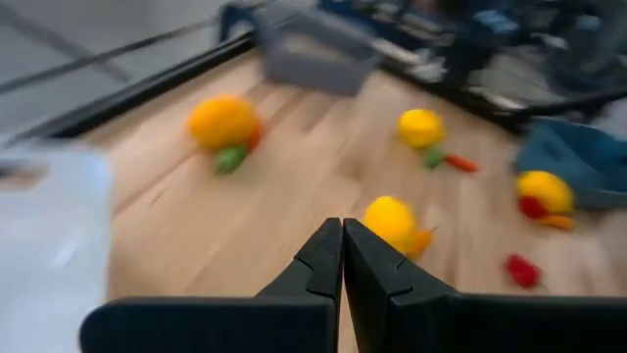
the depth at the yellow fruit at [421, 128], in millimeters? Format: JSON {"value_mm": 469}
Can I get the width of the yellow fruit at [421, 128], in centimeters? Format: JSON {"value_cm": 7}
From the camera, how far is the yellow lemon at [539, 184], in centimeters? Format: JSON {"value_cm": 45}
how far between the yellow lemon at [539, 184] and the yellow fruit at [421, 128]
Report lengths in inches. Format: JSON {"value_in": 7}
